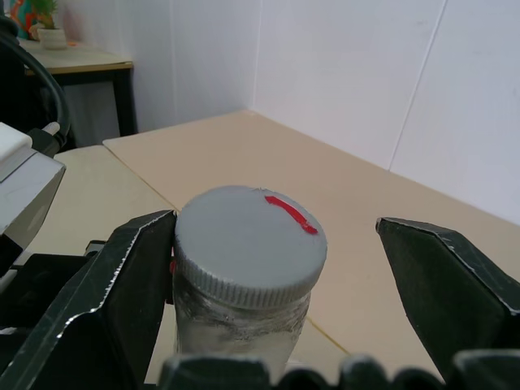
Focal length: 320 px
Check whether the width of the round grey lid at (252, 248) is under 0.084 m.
Yep
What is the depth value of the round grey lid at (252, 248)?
About 8.0 cm.
